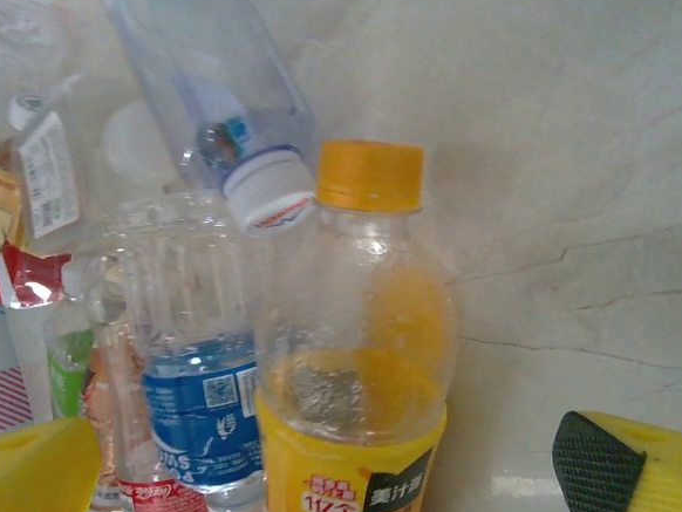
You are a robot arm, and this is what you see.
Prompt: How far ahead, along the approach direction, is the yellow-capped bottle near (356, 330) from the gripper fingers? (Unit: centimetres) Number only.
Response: 4.3

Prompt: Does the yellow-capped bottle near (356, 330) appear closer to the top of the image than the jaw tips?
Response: yes

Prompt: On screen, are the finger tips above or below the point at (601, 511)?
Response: above

